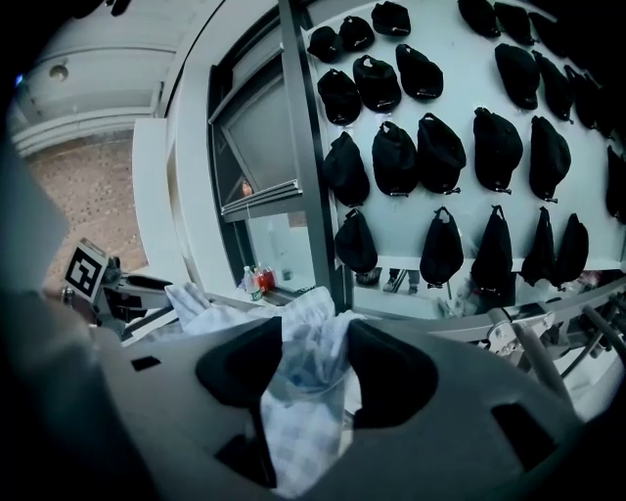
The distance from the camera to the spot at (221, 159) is 0.96 m.
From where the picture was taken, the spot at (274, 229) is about 1.08 m away.
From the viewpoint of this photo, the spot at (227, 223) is 1.09 m away.
